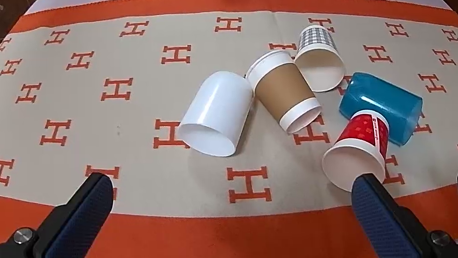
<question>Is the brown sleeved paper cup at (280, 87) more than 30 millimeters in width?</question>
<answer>yes</answer>
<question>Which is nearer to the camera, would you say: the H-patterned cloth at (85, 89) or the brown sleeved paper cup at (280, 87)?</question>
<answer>the brown sleeved paper cup</answer>
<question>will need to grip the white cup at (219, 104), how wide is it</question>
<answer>~64 millimeters</answer>
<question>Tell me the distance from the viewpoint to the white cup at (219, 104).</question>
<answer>~313 millimeters</answer>
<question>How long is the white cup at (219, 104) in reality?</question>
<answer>~102 millimeters</answer>
